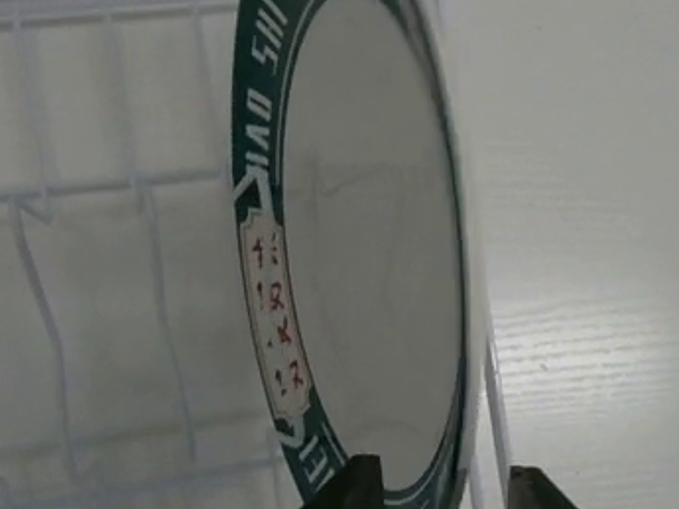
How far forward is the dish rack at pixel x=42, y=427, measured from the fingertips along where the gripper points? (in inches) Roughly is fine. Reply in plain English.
The remaining forward travel before the fingers are even with the dish rack at pixel x=42, y=427 is 4 in.
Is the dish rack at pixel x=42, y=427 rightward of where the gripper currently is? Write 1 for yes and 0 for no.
0
